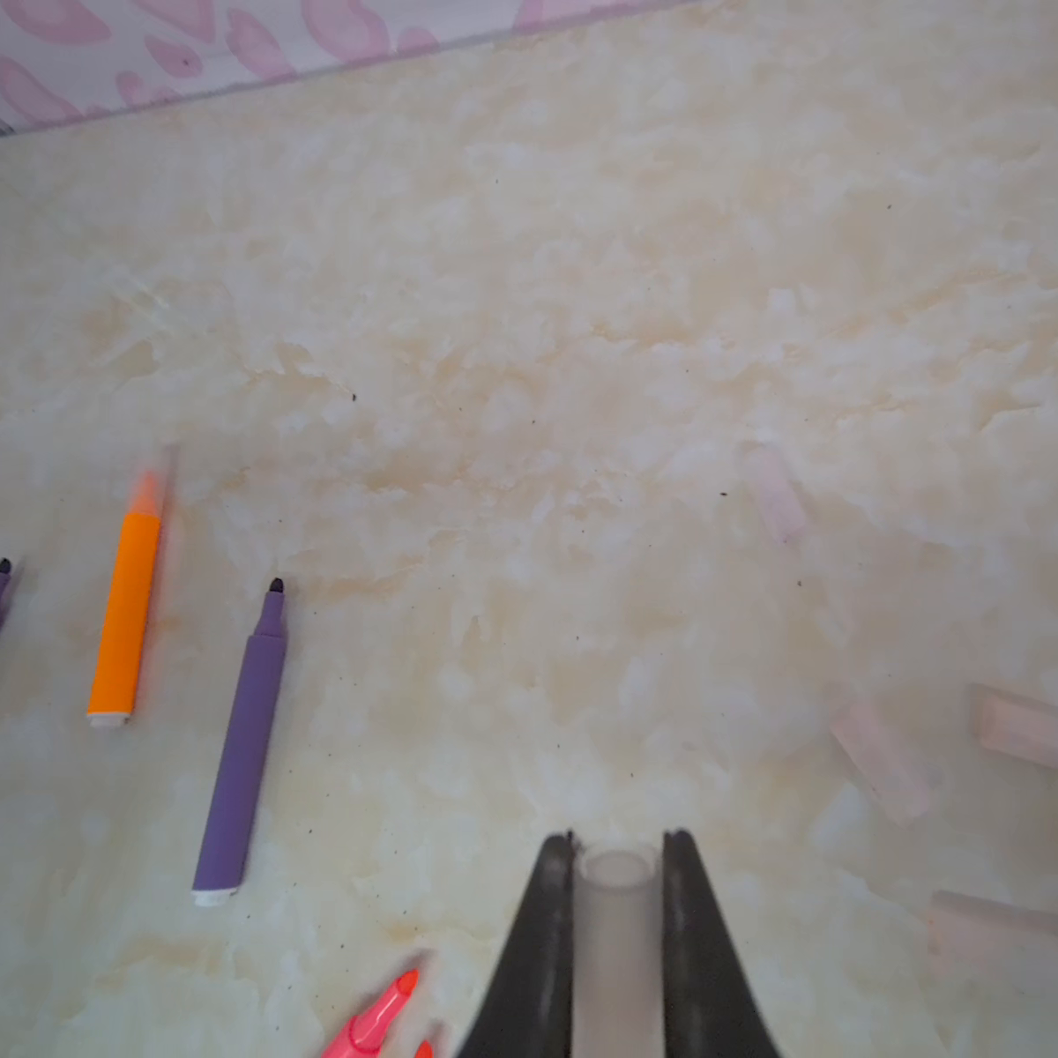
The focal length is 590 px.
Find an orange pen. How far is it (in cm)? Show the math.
Position in the image: (137, 541)
Edge pixels: (107, 726), (154, 468)
Apparent size = √((154 − 107)² + (726 − 468)²) = 262 px
Physical size ≈ 12.5 cm
Distance = focal length × physical size ÷ apparent size = 590 × 12.5 ÷ 262 = 28.1 cm
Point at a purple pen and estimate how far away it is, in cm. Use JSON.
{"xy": [220, 868], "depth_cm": 23.2}
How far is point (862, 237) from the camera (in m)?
0.280
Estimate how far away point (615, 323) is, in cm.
29.3
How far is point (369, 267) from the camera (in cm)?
34.4
